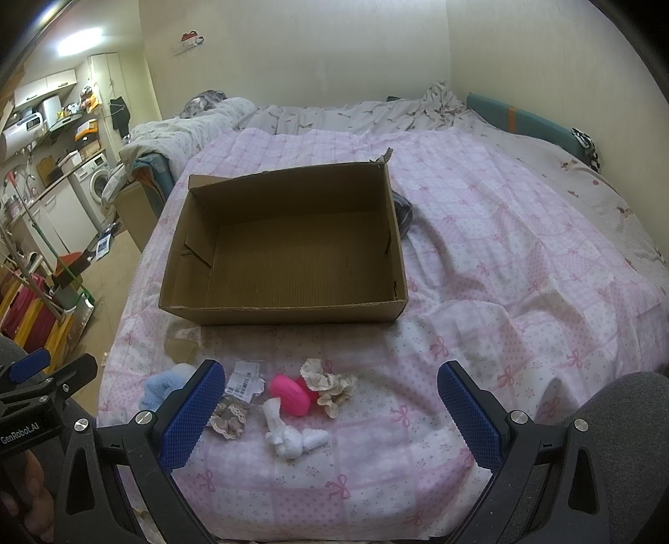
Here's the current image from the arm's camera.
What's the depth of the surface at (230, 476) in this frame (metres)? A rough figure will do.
0.18 metres
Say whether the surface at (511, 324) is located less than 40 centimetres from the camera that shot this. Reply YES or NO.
YES
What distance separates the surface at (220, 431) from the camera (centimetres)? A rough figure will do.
21 centimetres
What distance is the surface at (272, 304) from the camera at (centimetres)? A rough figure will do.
34 centimetres
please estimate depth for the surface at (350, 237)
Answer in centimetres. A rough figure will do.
37 centimetres
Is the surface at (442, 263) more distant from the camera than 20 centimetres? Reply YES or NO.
YES
